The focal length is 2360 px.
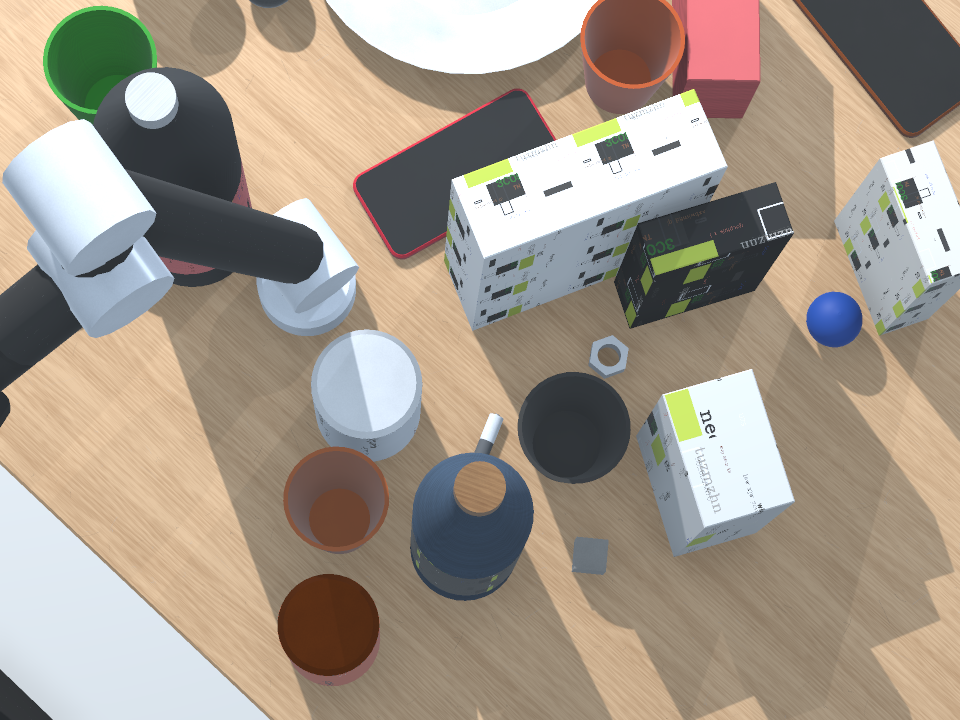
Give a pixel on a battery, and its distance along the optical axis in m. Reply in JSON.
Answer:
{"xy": [489, 434], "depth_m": 1.665}

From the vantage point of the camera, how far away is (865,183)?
5.265 feet

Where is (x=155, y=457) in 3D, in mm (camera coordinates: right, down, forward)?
(-229, 69, 1663)

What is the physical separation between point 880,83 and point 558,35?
23.9cm

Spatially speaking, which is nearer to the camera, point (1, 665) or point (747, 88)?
point (747, 88)

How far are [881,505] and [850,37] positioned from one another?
0.345m

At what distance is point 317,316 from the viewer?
1.651 metres

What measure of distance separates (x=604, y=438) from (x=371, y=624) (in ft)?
0.781

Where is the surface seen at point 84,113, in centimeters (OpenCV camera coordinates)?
(-26.8, -16.7, 160.0)

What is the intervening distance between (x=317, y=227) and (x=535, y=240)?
17.1 cm

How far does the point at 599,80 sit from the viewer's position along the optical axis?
1.641m

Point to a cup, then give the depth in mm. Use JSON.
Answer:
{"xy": [629, 51], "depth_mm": 1730}

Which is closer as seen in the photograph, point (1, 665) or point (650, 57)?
point (650, 57)

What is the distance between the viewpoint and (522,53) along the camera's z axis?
5.604ft

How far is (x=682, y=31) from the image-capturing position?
1638mm

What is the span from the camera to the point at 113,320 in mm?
1224

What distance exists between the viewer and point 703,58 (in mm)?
1642

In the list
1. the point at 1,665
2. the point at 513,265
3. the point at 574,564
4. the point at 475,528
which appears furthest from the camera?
the point at 1,665

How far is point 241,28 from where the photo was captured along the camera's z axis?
172.6cm
